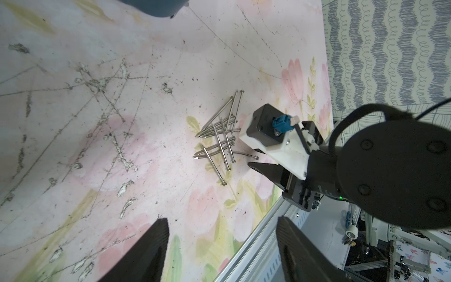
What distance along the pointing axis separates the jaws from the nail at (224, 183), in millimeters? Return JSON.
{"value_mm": 126}
